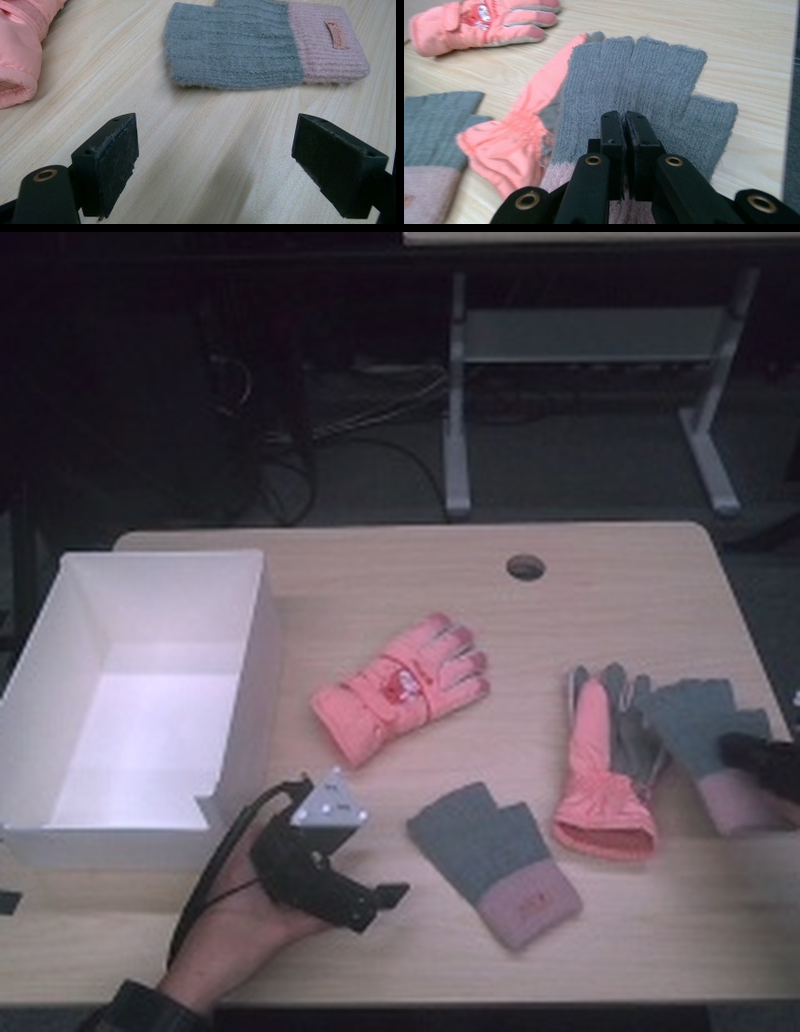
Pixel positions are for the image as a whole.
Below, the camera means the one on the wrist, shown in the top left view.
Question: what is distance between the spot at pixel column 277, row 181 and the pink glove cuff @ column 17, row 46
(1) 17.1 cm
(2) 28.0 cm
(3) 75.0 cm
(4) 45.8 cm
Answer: 1

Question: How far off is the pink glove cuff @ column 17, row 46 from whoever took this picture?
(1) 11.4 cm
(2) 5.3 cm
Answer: 1

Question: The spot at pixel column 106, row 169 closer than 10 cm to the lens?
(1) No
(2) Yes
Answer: 2

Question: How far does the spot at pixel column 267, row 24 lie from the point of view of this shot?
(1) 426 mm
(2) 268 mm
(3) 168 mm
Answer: 3

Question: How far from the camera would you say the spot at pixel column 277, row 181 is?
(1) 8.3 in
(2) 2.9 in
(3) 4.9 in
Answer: 3

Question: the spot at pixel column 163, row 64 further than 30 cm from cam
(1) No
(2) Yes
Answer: 1

